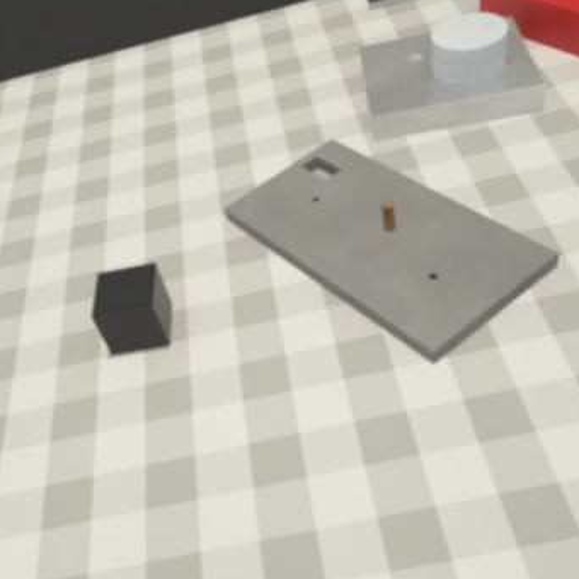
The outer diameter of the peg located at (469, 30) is 4.7cm.
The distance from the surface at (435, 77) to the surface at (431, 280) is 18.2cm.
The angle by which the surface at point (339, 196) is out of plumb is 90°.
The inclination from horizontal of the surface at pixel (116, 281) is 0°.
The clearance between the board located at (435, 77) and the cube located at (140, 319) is 17.9cm.
